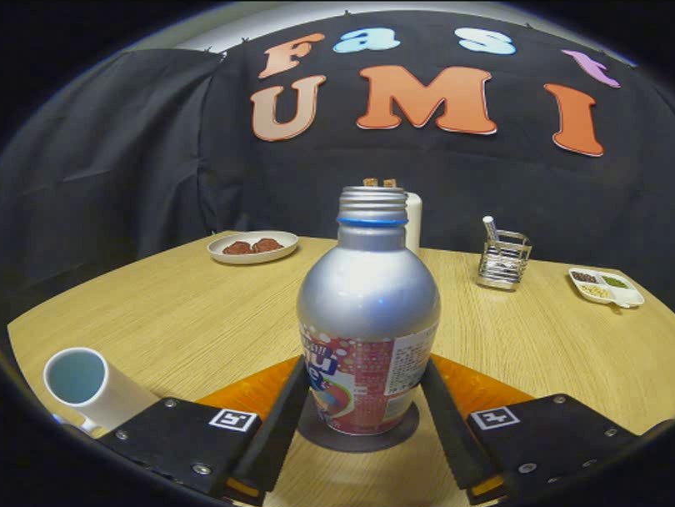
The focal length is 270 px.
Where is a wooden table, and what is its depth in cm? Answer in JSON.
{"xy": [191, 315], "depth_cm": 32.1}
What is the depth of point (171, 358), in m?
0.223
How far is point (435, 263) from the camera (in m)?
0.552
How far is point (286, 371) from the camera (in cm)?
12.8
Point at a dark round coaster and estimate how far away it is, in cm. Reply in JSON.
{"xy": [358, 442], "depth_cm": 14.7}
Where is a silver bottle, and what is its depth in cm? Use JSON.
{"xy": [367, 315], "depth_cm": 10.0}
